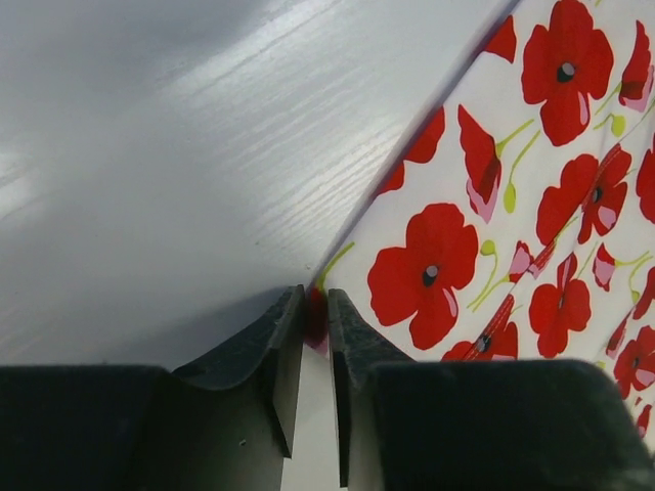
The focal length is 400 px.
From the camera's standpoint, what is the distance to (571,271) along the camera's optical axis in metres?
0.24

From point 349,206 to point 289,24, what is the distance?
0.207 feet

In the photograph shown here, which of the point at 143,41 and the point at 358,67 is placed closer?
the point at 143,41

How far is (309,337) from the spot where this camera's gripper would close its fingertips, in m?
0.02

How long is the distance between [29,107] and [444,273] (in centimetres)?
15.6

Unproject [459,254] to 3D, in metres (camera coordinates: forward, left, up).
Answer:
(0.181, -0.058, -0.001)

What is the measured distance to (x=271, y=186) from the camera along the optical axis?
0.435 ft

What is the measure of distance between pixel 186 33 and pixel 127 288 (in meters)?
0.07

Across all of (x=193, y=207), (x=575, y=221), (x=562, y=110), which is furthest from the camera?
(x=575, y=221)

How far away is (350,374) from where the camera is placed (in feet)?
0.23

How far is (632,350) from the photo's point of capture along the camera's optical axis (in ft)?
1.01

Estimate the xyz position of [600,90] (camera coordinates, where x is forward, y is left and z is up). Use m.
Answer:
(0.204, -0.139, 0.083)

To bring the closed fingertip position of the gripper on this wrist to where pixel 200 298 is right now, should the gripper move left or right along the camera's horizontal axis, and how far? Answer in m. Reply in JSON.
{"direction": "left", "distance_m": 0.036}

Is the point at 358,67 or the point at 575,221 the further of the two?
the point at 575,221

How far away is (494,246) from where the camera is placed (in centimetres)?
19.2

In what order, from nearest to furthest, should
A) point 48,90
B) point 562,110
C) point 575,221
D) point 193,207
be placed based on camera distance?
point 48,90 < point 193,207 < point 562,110 < point 575,221

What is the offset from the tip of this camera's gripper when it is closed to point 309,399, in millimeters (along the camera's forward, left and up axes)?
(10, 2, -43)

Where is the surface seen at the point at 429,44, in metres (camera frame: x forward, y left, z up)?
(0.152, -0.038, 0.079)

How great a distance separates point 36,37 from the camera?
0.10 m

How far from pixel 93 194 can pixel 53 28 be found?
41mm

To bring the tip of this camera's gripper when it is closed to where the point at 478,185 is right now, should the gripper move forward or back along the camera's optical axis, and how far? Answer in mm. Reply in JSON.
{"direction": "forward", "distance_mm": 27}

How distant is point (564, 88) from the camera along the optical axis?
192 millimetres

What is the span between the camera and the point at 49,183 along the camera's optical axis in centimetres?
10.2

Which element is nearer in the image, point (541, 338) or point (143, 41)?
point (143, 41)

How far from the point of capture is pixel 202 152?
0.12 metres

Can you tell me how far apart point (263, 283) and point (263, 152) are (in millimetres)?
44

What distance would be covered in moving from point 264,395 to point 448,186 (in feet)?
0.41
